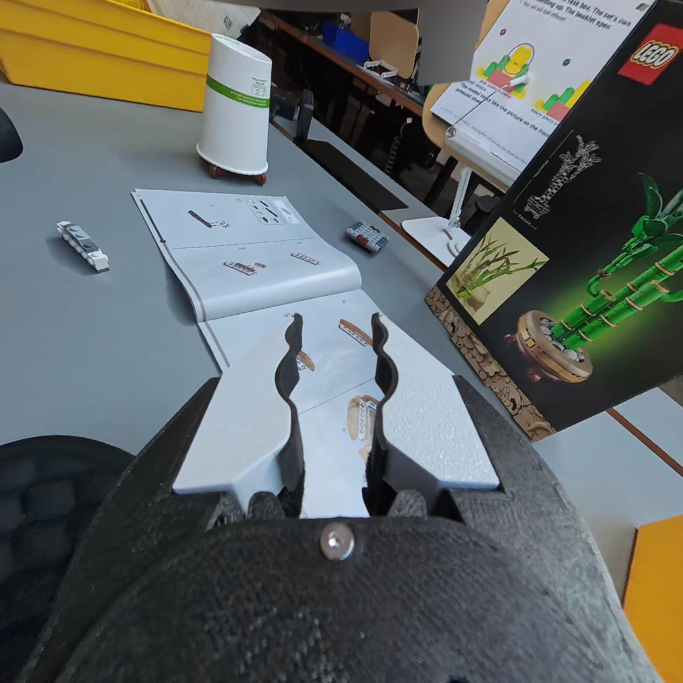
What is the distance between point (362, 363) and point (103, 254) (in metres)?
0.232

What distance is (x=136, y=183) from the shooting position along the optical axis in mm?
304

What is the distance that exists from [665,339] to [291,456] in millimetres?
259

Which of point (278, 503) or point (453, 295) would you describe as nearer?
point (278, 503)

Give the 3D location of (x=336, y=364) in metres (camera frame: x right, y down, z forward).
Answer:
(-0.004, 0.019, 0.246)

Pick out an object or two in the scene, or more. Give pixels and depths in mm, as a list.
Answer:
- yellow bin (103, 51): 359 mm
- cup (236, 111): 322 mm
- open instruction booklet (258, 258): 290 mm
- strip (83, 245): 211 mm
- grey assembly (367, 236): 380 mm
- black set box (576, 258): 226 mm

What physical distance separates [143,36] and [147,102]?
76mm

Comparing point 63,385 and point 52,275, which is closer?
point 63,385

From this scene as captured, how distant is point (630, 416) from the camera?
0.359 m

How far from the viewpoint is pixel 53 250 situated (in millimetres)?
218

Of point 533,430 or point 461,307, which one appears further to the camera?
point 461,307

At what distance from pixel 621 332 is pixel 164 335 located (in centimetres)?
33.2

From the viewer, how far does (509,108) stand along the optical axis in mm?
340

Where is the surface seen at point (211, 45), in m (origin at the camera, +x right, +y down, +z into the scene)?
(-0.134, -0.306, 0.296)

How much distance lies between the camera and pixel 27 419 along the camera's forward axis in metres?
0.149

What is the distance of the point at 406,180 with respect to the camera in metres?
3.078

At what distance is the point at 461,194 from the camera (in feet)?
1.518

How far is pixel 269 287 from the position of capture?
0.263 m
